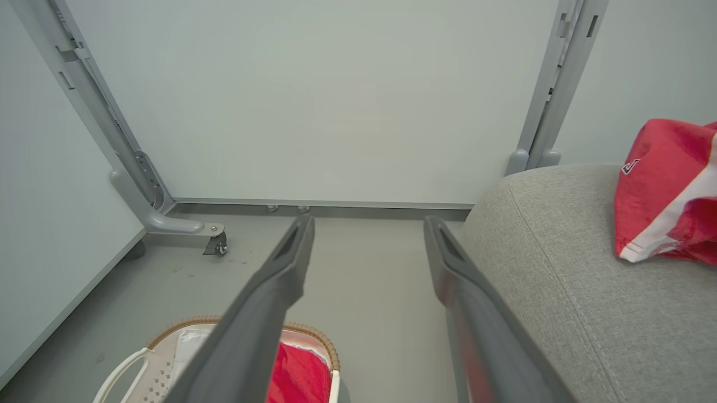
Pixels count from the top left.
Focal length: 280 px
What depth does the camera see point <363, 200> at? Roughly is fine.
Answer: 0.75 m
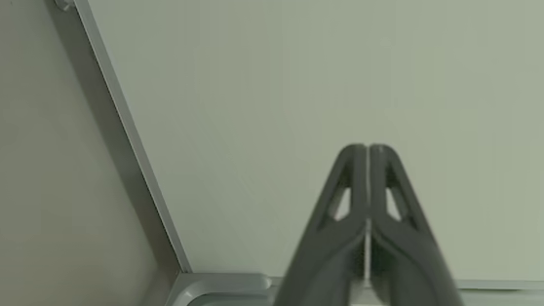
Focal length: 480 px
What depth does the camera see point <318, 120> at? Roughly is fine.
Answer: 0.71 m
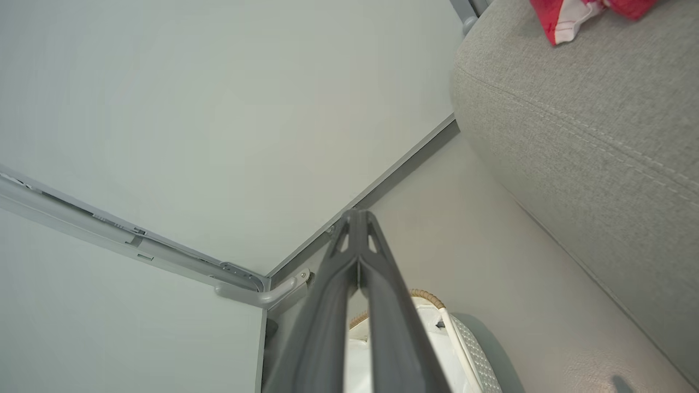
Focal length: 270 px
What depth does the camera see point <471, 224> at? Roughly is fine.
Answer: 0.58 m
